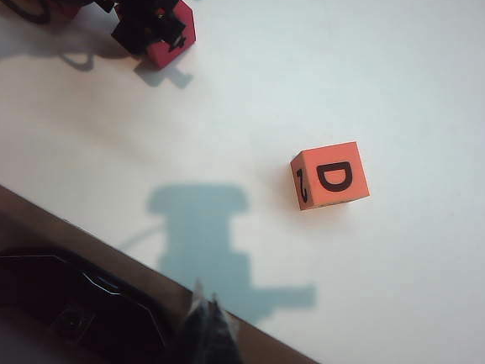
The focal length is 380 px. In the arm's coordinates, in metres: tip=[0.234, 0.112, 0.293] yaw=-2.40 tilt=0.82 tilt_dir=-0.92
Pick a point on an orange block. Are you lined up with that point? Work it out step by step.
Orange block: at (329, 175)
Spot straight below the gripper: (206, 275)
Offset right in the picture ~ 0.103 m
Offset up in the picture ~ 0.087 m
Picture right, in the arm's axes = (cos(yaw), sin(yaw)) = (cos(-2.40), sin(-2.40)) = (-0.737, -0.675)
Picture up, in the arm's axes = (-sin(yaw), cos(yaw)) = (0.675, -0.737)
Move = offset right * picture right + offset up * picture up = 0.103 * (-0.737, -0.675) + 0.087 * (0.675, -0.737) = (-0.017, -0.134) m
Target = tip + move = (0.234, 0.112) + (-0.017, -0.134) = (0.217, -0.022) m
Distance to move = sqrt((-0.017)**2 + (-0.134)**2) = 0.135 m
Lined up (within 0.02 m)? 0.135 >= 0.02, so no
